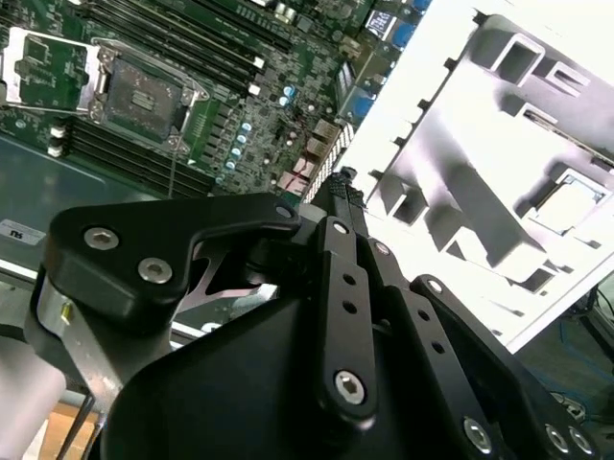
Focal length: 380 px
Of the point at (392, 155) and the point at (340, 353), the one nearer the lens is the point at (340, 353).
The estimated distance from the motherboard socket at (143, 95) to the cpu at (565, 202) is 16 inches.
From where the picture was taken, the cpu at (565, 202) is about 15 inches away.
